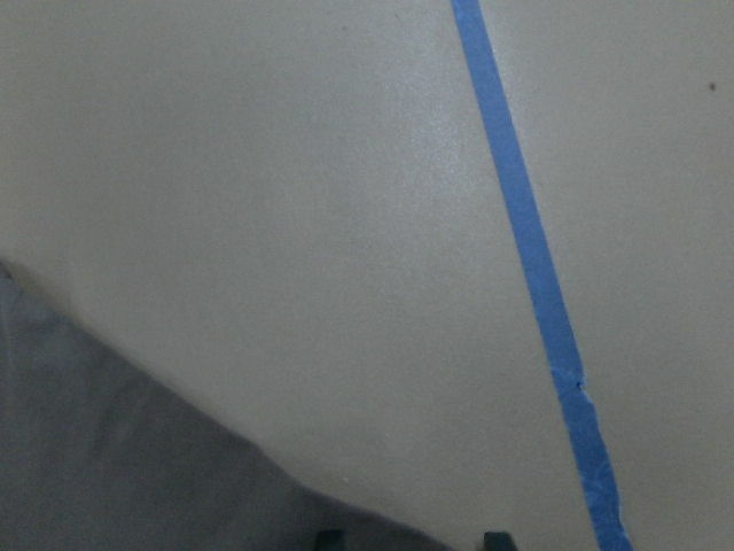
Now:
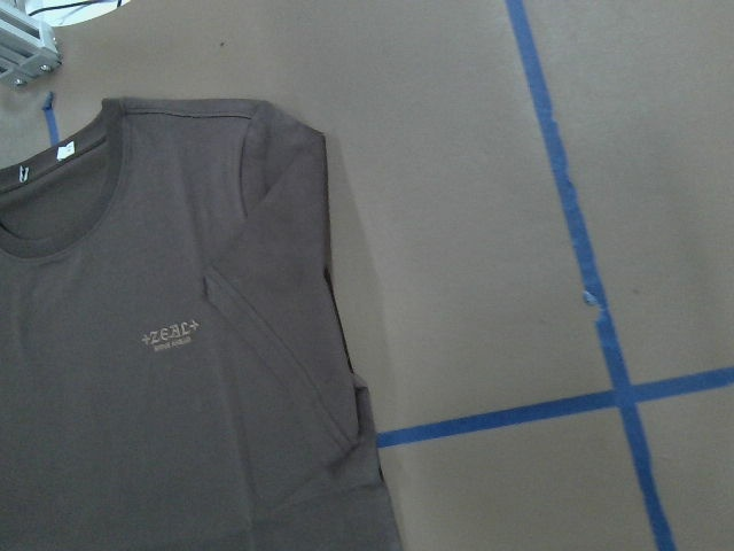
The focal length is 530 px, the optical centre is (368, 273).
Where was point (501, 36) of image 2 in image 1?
[485, 213]
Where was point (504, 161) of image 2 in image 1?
[487, 467]
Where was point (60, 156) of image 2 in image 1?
out of view
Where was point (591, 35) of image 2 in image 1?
[648, 241]
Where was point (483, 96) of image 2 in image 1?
[448, 324]
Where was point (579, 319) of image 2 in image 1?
out of view
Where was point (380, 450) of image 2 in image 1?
out of view
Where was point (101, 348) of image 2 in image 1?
out of view
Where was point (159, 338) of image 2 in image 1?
out of view
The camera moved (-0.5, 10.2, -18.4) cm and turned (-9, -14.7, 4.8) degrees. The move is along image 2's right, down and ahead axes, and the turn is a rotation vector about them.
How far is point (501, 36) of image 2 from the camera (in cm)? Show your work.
Match in image 1: (485, 213)
Lens distortion: small
Corrected for the turn = (485, 213) rotated by (9, 14.7, -4.8) degrees = (637, 98)
Disparity in x = 637 − 501 = 136 px
Pixels from centre = 637 − 368 = 269 px
Depth = (focal length × move right − pixels from centre × move ahead) ÷ disparity = (530 × (-0.5) − 269 × (-18.4)) ÷ 136 = (-265 − (-4949.6)) ÷ 136 = 4684.6 ÷ 136 = 34.4 cm
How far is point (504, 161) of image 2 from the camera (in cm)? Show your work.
Match in image 1: (487, 467)
Lens distortion: small
Corrected for the turn = (487, 467) rotated by (9, 14.7, -4.8) degrees = (647, 374)
Disparity in y = 374 − 161 = 213 px
Pixels from centre = 374 − 273 = 101 px
Depth = (focal length × move down − pixels from centre × move ahead) ÷ disparity = (530 × 10.2 − 101 × (-18.4)) ÷ 213 = (5406 − (-1858.4)) ÷ 213 = 7264.4 ÷ 213 = 34.1 cm
